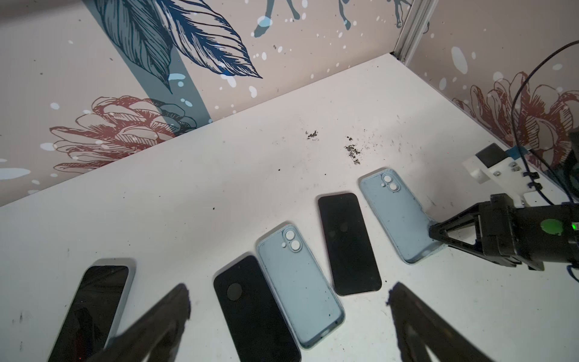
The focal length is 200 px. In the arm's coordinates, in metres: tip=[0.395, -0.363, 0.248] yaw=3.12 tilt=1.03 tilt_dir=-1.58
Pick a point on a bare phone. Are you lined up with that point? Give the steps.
Bare phone: at (347, 245)
Spot straight below the gripper: (290, 307)
Error right in the picture ≈ 0.092 m
Error up in the picture ≈ 0.079 m
Picture right, in the arm's axes = (cos(yaw), sin(yaw)) = (cos(3.12), sin(3.12)) = (-1.000, 0.022)
Picture up, in the arm's axes = (-sin(yaw), cos(yaw)) = (-0.022, -1.000)
Move = error right × picture right + error up × picture up = 0.092 × (-1.000, 0.022) + 0.079 × (-0.022, -1.000) = (-0.094, -0.077) m
New position = tip + move = (0.395, -0.363) + (-0.094, -0.077) = (0.301, -0.440) m
Distance to move = √((-0.094)² + (-0.077)²) = 0.122 m
Lined up (within 0.02 m)? 0.122 ≥ 0.02, so no
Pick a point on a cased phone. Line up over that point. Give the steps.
Cased phone: at (91, 309)
Spot straight below the gripper: (290, 307)
Error right in the picture ≈ -0.283 m
Error up in the picture ≈ 0.000 m
Picture right, in the arm's axes = (cos(yaw), sin(yaw)) = (cos(3.12), sin(3.12)) = (-1.000, 0.022)
Picture up, in the arm's axes = (-sin(yaw), cos(yaw)) = (-0.022, -1.000)
Move = error right × picture right + error up × picture up = -0.283 × (-1.000, 0.022) + 0.000 × (-0.022, -1.000) = (0.283, -0.006) m
New position = tip + move = (0.395, -0.363) + (0.283, -0.006) = (0.678, -0.369) m
Distance to move = √(0.283² + (-0.006)²) = 0.283 m
Already lined up (within 0.02 m)? 0.283 ≥ 0.02, so no
